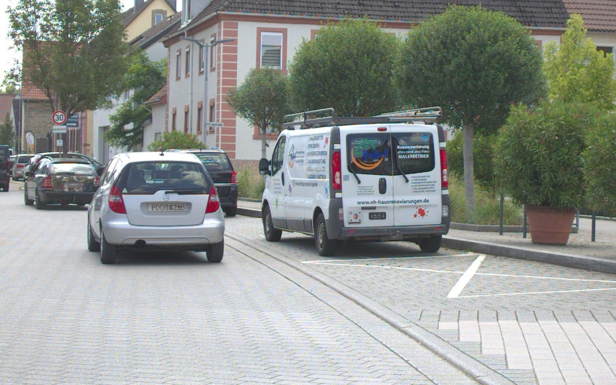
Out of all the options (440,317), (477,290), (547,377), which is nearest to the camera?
(547,377)

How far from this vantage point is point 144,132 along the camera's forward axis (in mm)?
75744

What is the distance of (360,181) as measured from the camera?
20.2 metres

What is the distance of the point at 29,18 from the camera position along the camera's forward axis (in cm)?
5728

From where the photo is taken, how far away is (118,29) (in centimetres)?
5845

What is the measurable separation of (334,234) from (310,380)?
10641 mm

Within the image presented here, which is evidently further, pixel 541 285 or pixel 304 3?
pixel 304 3

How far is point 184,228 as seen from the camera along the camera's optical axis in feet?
63.4

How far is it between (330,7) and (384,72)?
963 inches

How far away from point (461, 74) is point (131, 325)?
14.4 meters

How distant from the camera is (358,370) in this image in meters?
10.6

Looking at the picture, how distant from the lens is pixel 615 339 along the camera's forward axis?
12.0 m

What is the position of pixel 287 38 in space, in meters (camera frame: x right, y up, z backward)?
(-0.83, 6.22, -56.89)

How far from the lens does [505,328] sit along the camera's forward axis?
12.9 metres

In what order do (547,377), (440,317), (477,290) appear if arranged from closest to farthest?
(547,377) < (440,317) < (477,290)

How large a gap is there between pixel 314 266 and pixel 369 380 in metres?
9.63

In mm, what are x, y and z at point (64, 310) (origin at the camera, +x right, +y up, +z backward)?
(-2562, -1233, -14717)

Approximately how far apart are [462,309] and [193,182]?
6.06 m

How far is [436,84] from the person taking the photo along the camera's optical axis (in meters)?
27.5

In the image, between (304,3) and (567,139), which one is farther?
(304,3)

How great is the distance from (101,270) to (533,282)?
6.16 metres

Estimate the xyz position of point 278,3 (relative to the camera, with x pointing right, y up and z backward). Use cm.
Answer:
(-120, 766, -5716)

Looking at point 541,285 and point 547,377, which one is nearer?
point 547,377
